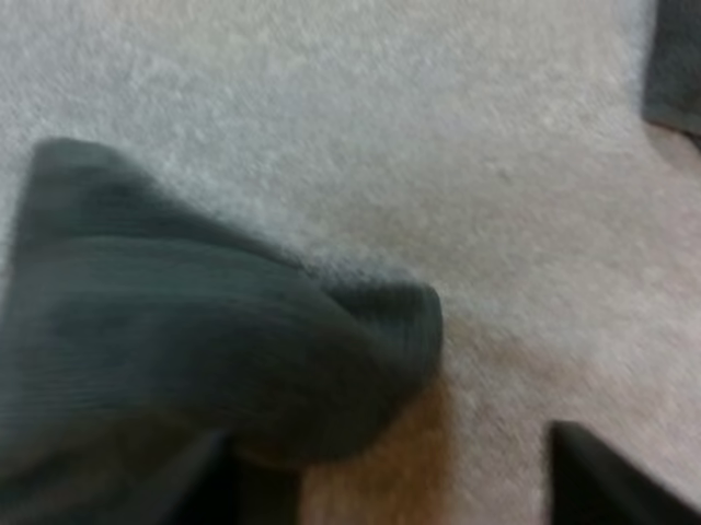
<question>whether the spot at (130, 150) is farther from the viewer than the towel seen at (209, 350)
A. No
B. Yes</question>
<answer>B</answer>
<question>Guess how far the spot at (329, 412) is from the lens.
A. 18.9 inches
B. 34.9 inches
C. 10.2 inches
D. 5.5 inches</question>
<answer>C</answer>
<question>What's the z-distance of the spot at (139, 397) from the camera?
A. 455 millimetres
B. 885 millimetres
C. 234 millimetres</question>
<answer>C</answer>
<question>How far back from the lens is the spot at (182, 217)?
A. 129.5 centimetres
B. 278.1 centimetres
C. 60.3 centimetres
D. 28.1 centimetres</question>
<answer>D</answer>
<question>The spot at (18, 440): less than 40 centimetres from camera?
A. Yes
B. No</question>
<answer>A</answer>
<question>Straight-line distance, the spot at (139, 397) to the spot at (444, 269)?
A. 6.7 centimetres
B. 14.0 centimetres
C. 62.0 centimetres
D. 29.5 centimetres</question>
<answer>B</answer>
